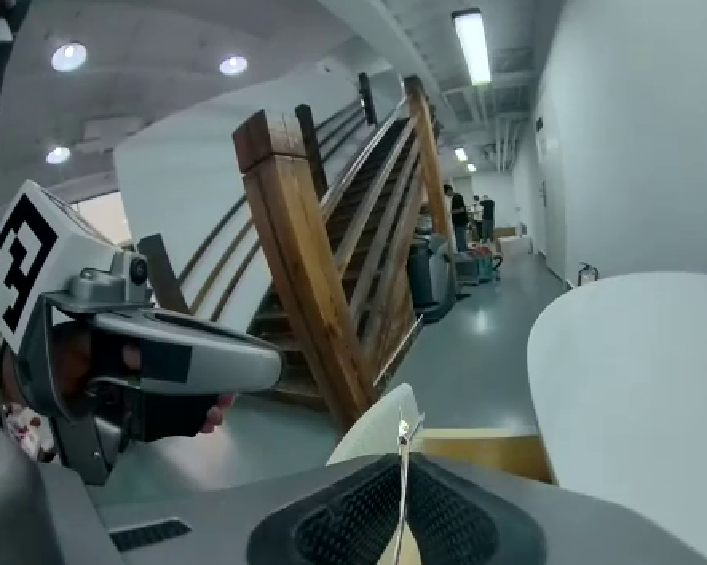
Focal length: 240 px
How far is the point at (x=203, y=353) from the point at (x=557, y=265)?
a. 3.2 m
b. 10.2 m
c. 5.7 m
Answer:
a
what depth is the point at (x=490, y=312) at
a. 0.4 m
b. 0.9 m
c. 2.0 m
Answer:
c
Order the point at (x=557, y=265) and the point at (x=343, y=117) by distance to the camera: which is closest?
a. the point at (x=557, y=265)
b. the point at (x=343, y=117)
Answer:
a
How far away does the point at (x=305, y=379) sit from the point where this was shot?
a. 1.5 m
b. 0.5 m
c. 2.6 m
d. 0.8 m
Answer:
a
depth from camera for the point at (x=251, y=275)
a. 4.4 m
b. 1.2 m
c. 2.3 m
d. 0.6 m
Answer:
c
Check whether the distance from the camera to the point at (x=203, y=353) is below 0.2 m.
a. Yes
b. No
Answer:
a
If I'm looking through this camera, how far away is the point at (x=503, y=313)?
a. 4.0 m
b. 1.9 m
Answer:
b
